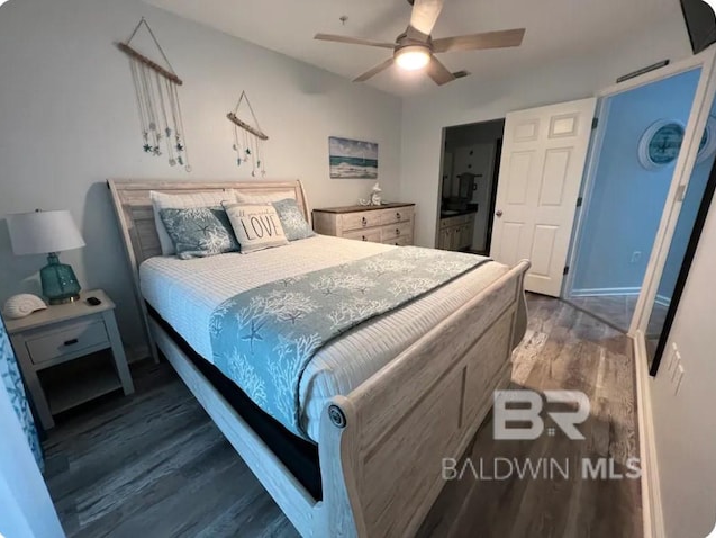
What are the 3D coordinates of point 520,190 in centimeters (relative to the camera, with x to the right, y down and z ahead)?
(188, -90, 335)

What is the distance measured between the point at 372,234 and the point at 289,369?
2.80 meters

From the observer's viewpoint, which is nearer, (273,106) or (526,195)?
(273,106)

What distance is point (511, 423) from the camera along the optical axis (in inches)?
63.2

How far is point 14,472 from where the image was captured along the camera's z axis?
0.70 meters

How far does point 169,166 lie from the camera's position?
227 cm

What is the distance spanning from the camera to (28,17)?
1640mm

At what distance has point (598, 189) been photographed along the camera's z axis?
3.12 m

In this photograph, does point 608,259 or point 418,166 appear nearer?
point 608,259

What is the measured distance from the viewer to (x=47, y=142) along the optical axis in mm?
1765

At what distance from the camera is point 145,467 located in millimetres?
1380

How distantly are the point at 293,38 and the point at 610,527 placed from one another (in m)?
3.60

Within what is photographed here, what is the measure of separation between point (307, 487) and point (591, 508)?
3.89 feet

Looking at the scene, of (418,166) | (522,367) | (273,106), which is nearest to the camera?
(522,367)

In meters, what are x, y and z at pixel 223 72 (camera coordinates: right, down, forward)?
(-1.14, -1.65, 2.43)

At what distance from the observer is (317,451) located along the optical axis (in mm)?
904

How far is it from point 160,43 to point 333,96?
67.3 inches

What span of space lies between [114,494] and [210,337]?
84cm

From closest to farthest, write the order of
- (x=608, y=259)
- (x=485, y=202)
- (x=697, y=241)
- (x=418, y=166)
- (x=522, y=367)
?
(x=697, y=241) → (x=522, y=367) → (x=608, y=259) → (x=418, y=166) → (x=485, y=202)

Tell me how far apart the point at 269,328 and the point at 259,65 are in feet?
8.83

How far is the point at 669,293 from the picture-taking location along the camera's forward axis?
98.4 inches

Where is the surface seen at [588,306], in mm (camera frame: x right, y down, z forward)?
(2437, 398, 3070)

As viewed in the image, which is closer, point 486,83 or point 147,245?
point 147,245
